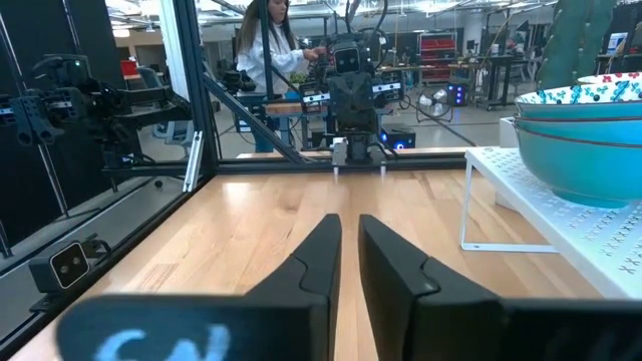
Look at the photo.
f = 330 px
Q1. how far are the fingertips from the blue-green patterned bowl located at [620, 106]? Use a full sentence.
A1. The distance from the fingertips to the blue-green patterned bowl located at [620, 106] is 205 mm.

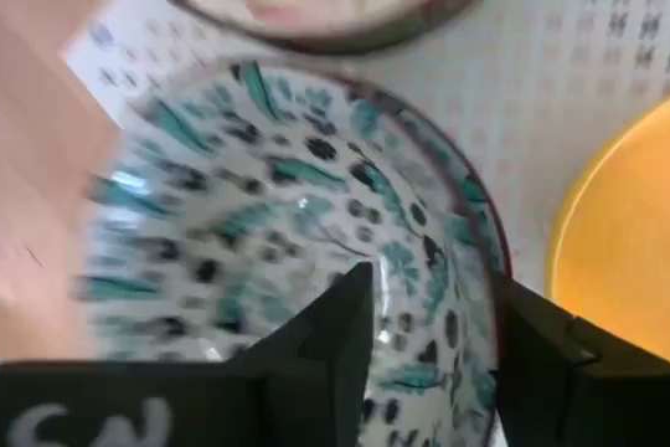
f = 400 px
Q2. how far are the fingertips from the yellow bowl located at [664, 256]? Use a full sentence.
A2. The distance from the fingertips to the yellow bowl is 96 mm.

